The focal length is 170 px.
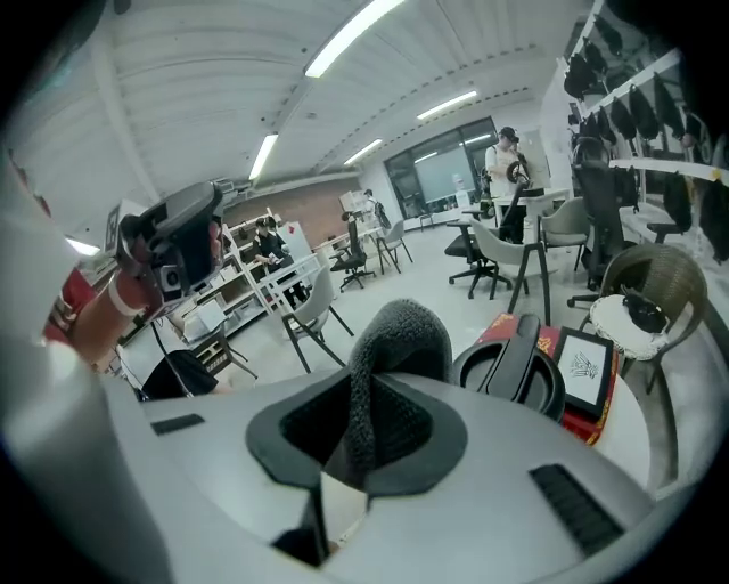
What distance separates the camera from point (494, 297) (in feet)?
4.486

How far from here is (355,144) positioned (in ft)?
10.931

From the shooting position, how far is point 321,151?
3480 mm

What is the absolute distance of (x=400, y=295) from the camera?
208.9 centimetres

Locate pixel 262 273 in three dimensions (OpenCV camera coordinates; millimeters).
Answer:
(-2178, -269, 3403)

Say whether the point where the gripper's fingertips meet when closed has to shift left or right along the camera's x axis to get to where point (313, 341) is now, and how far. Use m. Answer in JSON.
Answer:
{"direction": "left", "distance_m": 0.564}

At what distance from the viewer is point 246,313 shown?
306.4 centimetres

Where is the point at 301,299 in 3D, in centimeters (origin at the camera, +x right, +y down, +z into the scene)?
(-122.2, 27.1, 326.7)

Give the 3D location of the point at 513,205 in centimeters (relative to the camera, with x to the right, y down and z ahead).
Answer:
(113.4, -60.4, 98.7)

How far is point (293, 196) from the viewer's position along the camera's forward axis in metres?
4.245

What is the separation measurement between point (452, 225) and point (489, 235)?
50.8 centimetres

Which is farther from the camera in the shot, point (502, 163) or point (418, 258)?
point (418, 258)

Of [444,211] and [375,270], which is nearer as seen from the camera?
[375,270]

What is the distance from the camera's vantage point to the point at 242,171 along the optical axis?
2.670 meters

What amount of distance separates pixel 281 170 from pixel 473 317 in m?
4.845

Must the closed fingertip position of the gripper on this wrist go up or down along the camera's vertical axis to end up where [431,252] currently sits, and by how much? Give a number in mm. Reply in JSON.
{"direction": "up", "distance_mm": 668}

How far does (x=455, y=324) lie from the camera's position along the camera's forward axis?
1317mm

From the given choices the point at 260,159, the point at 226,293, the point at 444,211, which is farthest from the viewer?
the point at 444,211

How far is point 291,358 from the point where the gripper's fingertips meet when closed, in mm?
1963

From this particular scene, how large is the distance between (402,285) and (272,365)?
1899 millimetres

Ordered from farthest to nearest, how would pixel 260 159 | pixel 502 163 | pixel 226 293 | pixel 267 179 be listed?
pixel 267 179
pixel 226 293
pixel 260 159
pixel 502 163

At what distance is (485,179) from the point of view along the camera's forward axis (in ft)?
5.808

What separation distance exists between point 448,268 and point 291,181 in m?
4.225

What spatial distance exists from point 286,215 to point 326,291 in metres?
3.898

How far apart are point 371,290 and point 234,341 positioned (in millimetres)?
2702

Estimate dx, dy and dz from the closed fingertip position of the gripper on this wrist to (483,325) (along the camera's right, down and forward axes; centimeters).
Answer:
(94.6, 25.9, 106.0)

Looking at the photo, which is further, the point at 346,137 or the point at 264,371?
the point at 346,137
